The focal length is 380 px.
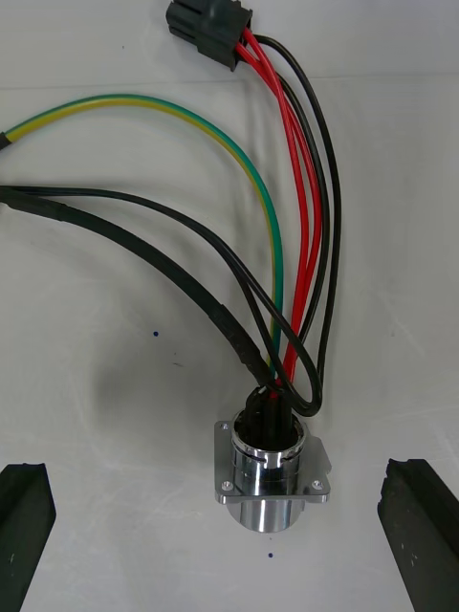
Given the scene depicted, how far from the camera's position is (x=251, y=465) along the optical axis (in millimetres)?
106

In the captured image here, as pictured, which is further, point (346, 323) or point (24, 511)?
point (346, 323)

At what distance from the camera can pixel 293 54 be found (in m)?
0.121

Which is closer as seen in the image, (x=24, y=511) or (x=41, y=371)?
(x=24, y=511)

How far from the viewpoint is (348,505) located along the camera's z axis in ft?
0.421

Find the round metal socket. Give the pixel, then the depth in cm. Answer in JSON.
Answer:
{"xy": [272, 472], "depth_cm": 10.6}

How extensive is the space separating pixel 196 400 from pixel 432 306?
0.280 ft

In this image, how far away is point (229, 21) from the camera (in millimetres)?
116

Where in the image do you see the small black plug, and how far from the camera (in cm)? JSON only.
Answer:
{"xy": [211, 29], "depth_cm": 11.6}

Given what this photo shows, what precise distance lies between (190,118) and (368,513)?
5.77 inches

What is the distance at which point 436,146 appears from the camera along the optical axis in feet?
0.402

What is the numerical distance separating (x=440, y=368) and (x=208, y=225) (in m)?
0.092

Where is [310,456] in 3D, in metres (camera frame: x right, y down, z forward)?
(0.026, 0.048, 0.118)

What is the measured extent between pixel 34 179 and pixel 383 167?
11.5 centimetres

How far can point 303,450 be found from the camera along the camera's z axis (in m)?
0.117

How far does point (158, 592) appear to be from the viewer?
13.0cm

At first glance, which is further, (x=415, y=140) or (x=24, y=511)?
(x=415, y=140)

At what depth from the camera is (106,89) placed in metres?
0.122

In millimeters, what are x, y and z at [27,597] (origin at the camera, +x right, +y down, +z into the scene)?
(-70, 103, 130)
